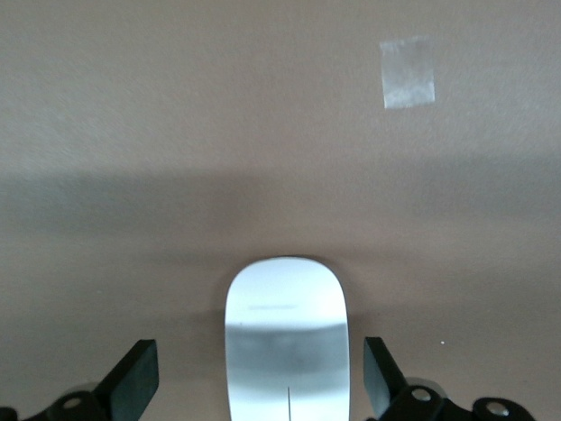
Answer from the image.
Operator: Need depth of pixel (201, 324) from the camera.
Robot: Estimated at 182 mm.
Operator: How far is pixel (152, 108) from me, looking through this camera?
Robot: It's roughly 166 mm from the lens.
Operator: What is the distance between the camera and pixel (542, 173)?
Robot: 170 mm.
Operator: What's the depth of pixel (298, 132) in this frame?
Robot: 167 mm from the camera.
